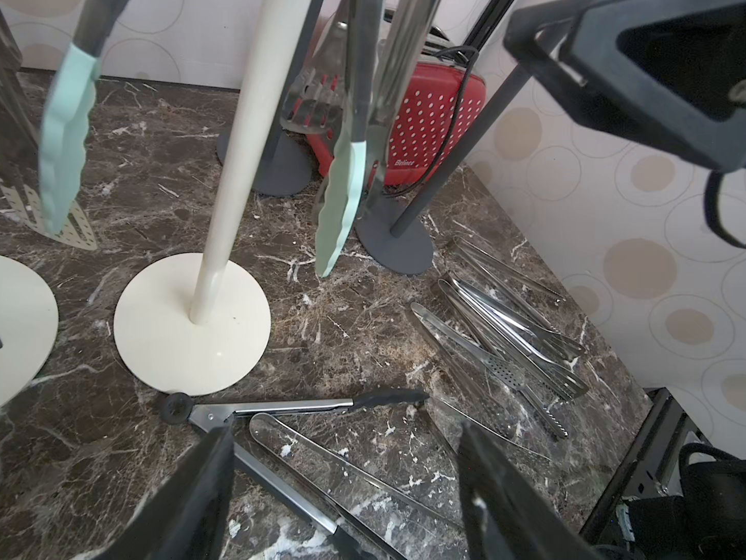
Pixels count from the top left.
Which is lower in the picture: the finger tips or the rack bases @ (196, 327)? the finger tips
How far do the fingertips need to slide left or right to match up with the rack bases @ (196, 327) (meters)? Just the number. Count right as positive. -0.141
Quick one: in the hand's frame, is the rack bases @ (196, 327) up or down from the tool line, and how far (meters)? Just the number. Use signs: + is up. -0.122
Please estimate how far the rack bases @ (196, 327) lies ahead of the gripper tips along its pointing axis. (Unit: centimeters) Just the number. 20.0
